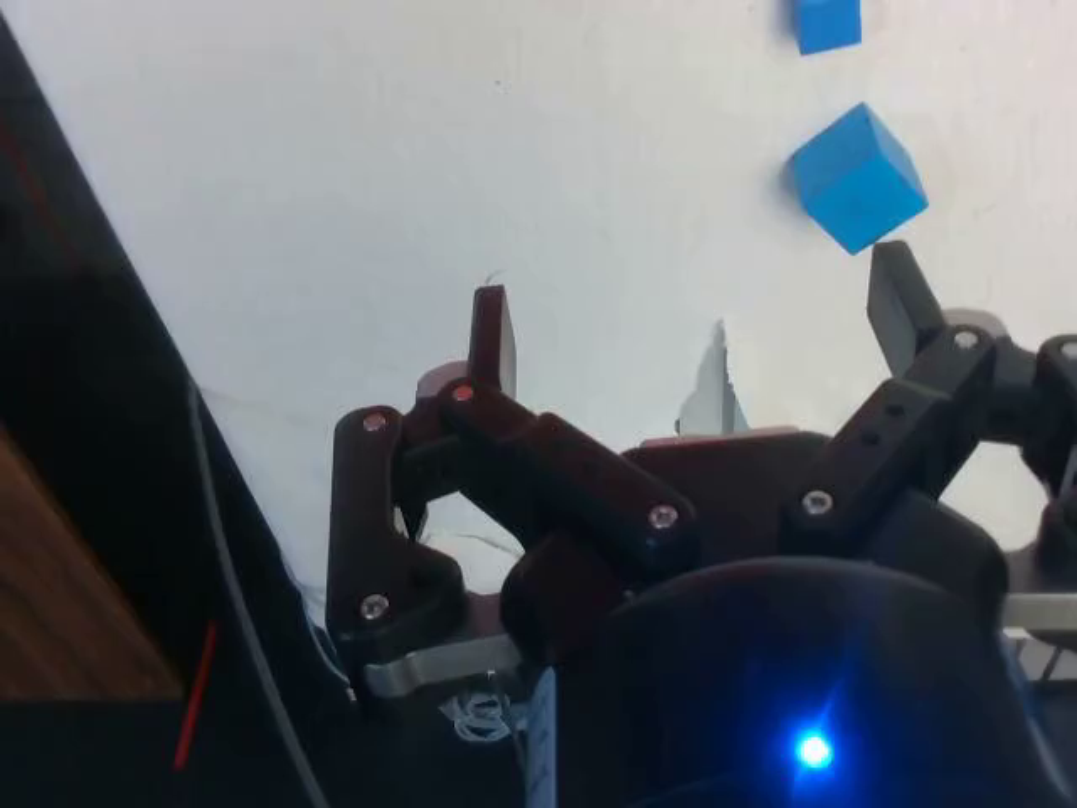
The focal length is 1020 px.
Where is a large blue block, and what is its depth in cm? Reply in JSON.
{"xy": [859, 184], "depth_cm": 54.0}
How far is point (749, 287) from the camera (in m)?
0.657
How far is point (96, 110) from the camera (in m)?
0.582
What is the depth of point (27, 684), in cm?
114.2
